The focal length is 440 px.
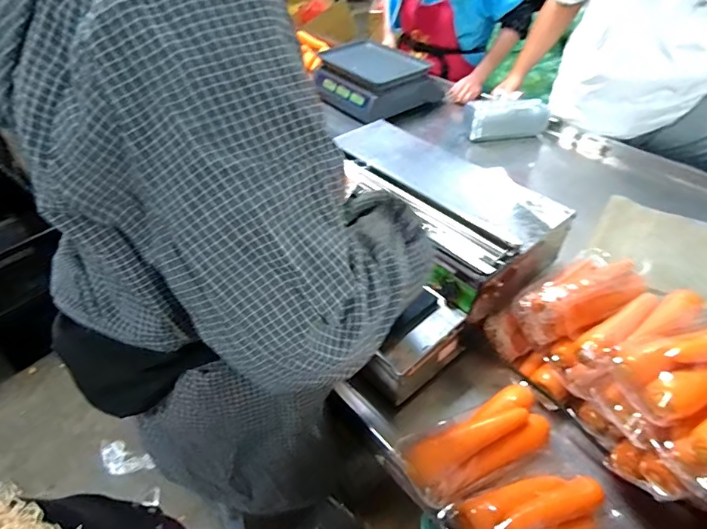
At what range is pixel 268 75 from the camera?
0.295 metres

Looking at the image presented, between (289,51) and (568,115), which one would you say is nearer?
(289,51)

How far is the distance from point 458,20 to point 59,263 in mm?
1345

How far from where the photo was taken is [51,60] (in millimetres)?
288

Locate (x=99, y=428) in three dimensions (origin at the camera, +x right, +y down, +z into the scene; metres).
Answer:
(-0.823, 0.530, 1.441)

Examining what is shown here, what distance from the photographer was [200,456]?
55.5cm

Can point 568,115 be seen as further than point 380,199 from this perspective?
Yes

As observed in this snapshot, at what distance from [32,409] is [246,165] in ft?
5.404

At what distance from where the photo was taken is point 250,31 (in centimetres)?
28.9

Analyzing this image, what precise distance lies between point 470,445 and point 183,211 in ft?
1.498

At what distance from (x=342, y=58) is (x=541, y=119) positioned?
25.64 inches

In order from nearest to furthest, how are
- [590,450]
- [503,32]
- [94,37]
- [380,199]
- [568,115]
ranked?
[94,37] → [380,199] → [590,450] → [568,115] → [503,32]

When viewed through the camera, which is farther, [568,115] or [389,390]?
[568,115]

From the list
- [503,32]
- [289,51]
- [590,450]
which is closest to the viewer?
[289,51]

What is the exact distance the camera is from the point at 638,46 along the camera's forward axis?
1.050 m

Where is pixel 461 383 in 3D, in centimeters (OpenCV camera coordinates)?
(18.1, 19.9, 74.3)

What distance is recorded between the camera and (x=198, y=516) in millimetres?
1230

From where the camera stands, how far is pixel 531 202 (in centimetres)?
82.9

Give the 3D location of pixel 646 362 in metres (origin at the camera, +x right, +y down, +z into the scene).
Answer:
(0.339, 0.113, 0.514)

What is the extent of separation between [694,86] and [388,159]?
0.794 metres

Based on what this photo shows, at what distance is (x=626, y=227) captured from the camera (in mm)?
992

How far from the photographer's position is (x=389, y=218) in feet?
1.579

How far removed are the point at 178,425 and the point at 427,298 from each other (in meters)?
0.372
